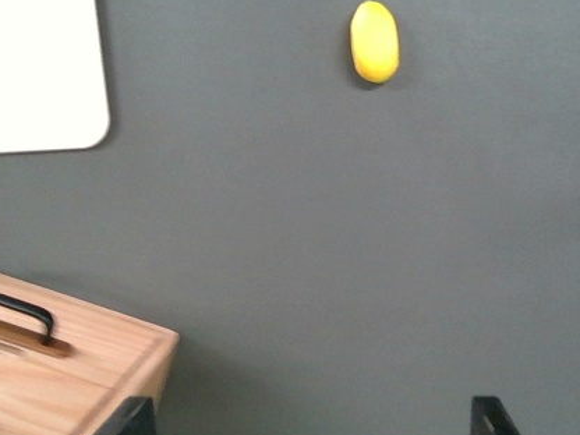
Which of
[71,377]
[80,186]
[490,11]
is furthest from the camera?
[80,186]

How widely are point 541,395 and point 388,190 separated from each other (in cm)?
32.7

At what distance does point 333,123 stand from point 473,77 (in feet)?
0.539

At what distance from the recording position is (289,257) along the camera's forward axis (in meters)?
0.632

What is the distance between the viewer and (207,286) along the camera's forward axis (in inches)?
25.35

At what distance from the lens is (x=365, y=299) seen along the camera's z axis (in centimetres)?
63.6

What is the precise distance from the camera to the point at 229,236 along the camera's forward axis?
632 millimetres

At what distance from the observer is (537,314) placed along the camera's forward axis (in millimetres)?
626

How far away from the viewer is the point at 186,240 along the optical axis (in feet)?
2.086

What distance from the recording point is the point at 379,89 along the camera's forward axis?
1.947 feet

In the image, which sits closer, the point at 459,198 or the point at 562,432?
the point at 459,198

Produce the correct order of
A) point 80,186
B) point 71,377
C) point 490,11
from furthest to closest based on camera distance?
point 80,186 → point 490,11 → point 71,377

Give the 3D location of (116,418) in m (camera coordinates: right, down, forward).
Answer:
(-0.041, 0.048, 0.132)

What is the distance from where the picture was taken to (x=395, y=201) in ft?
2.013

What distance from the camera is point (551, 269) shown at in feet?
2.021

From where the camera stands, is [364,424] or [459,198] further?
[364,424]

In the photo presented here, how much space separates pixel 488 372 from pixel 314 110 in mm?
382

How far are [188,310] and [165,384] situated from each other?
9.9 centimetres

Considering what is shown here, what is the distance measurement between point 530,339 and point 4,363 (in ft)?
1.838

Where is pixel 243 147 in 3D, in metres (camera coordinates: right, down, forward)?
(-0.051, -0.079, 0.613)

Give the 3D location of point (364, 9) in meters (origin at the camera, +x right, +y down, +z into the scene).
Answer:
(0.077, -0.215, 0.548)

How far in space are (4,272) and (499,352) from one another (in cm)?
59.7

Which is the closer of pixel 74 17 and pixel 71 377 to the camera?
pixel 71 377
